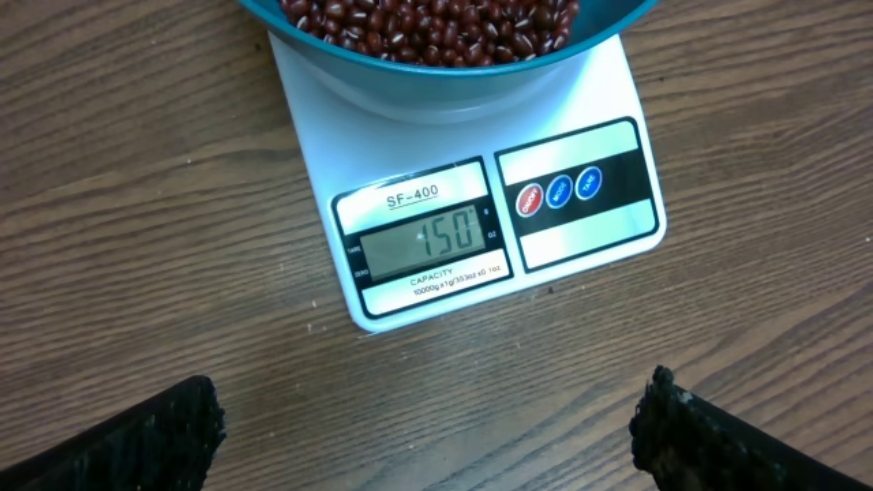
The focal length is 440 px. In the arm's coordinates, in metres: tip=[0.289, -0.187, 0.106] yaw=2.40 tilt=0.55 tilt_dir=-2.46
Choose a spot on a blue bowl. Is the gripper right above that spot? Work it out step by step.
Blue bowl: pixel (501, 79)
Spot straight below the gripper: (413, 338)
Offset right in the picture ~ 0.019 m
Offset up in the picture ~ 0.083 m
Picture right, in the arm's axes = (cos(yaw), sin(yaw)) = (cos(2.40), sin(2.40)) = (-0.737, 0.675)
Picture up, in the arm's axes = (-sin(yaw), cos(yaw)) = (-0.675, -0.737)
Move = offset right * picture right + offset up * picture up = 0.019 * (-0.737, 0.675) + 0.083 * (-0.675, -0.737) = (-0.070, -0.048) m
Target = tip + move = (0.289, -0.187) + (-0.070, -0.048) = (0.219, -0.235) m
Length of the move = sqrt((-0.070)**2 + (-0.048)**2) = 0.085 m
Lined up (within 0.02 m)? 0.085 >= 0.02, so no
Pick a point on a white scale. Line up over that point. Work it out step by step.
White scale: pixel (478, 206)
Spot straight below the gripper: (413, 338)
Offset right in the picture ~ 0.027 m
Offset up in the picture ~ 0.060 m
Picture right, in the arm's axes = (cos(yaw), sin(yaw)) = (cos(2.40), sin(2.40)) = (-0.737, 0.675)
Picture up, in the arm's axes = (-sin(yaw), cos(yaw)) = (-0.675, -0.737)
Move = offset right * picture right + offset up * picture up = 0.027 * (-0.737, 0.675) + 0.060 * (-0.675, -0.737) = (-0.060, -0.026) m
Target = tip + move = (0.289, -0.187) + (-0.060, -0.026) = (0.229, -0.213) m
Length of the move = sqrt((-0.060)**2 + (-0.026)**2) = 0.065 m
Lined up already (within 0.02 m)? 0.065 >= 0.02, so no
